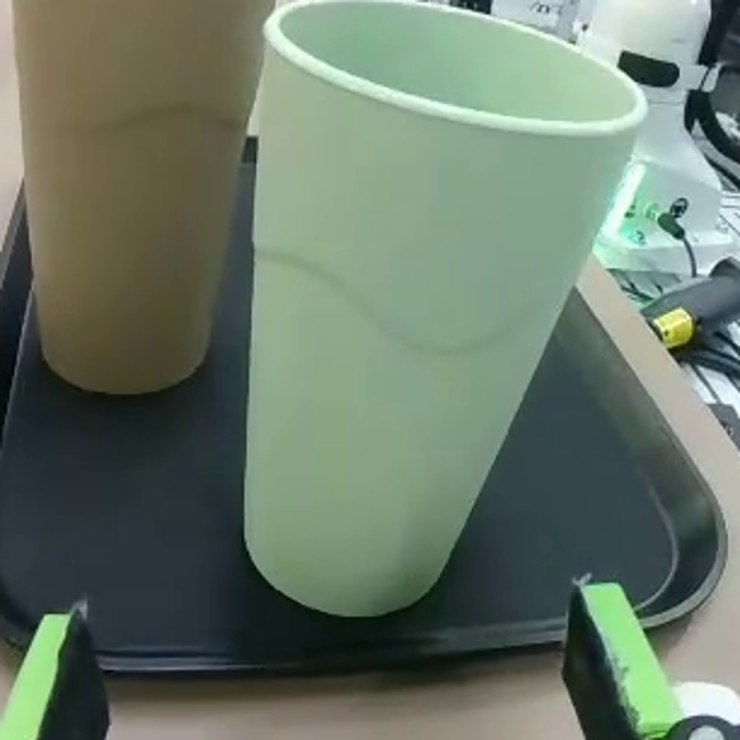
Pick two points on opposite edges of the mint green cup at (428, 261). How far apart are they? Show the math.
Real span ≈ 16.9 cm
Edges: (380, 613), (463, 12)
Span in pixels = √((463 − 380)² + (613 − 12)²) = 607 px
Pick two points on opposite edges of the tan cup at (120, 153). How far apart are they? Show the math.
Real span ≈ 6.8 cm
Edges: (25, 153), (240, 153)
Span in pixels = 240 − 25 = 215 px
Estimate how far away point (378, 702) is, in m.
0.230
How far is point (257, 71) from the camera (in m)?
0.259
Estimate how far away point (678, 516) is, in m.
0.302
